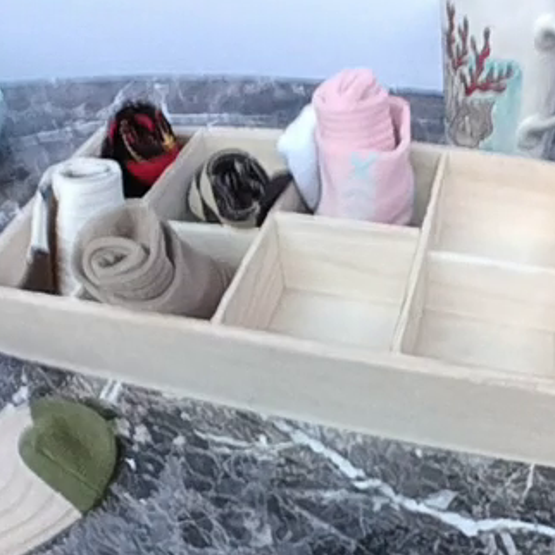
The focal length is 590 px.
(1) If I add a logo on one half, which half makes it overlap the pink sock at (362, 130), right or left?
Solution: Right.
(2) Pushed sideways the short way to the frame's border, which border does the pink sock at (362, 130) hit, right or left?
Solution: Right.
